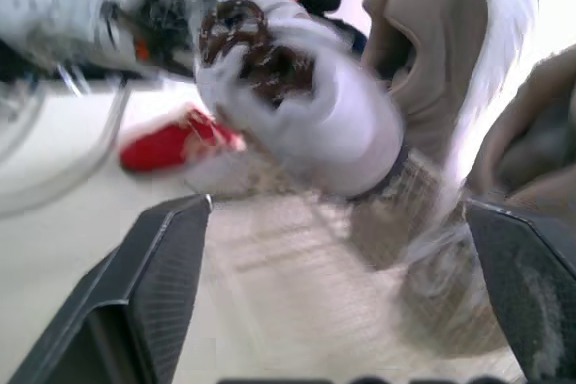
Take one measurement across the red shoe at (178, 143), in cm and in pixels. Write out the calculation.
Real span ≈ 5.9 cm
Edges: (172, 122), (185, 164)
Apparent span = sqrt((185 - 172)^2 + (164 - 122)^2) = 44 px
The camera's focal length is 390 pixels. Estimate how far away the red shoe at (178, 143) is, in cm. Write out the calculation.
Distance = focal length * real span / apparent span = 390 * 5.9 / 44 = 52.3 cm
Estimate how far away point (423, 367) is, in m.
0.34
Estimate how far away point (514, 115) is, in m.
0.21
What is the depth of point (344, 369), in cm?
33.0
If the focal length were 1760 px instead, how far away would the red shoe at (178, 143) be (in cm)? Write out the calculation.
Distance = focal length * real span / apparent span = 1760 * 5.9 / 44 = 236.0 cm
